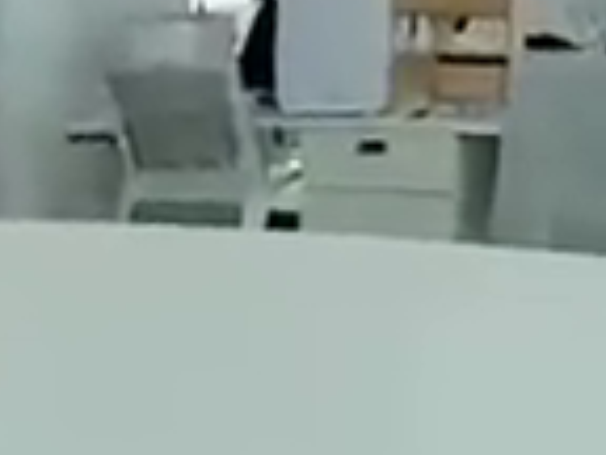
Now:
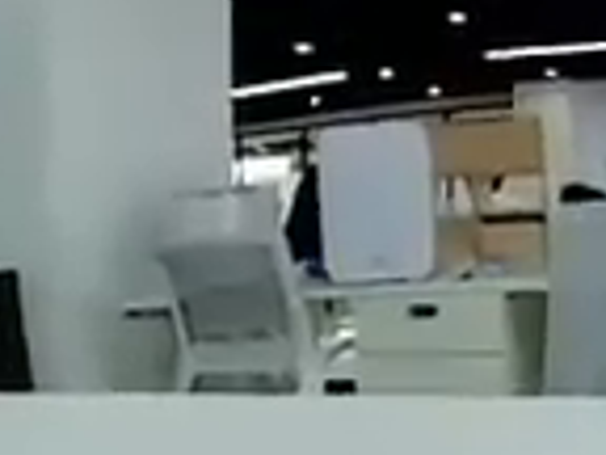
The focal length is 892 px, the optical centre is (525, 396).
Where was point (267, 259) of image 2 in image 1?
[219, 86]
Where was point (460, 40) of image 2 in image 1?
out of view
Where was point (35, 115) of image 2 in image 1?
out of view
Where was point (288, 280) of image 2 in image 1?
[239, 108]
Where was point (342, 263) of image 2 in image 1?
[295, 94]
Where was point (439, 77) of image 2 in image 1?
out of view
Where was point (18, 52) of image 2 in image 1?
out of view
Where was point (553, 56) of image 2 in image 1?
out of view
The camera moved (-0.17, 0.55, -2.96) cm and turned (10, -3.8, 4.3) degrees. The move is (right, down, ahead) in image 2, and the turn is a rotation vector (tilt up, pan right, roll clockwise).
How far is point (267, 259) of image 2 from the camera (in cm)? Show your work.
Match in image 1: (219, 86)
Lens distortion: too large to triangulate
Estimated depth ≈ 222.8 cm
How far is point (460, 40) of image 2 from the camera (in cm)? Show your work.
Match in image 1: out of view, so can't triangulate
Estimated depth ≈ 524.7 cm
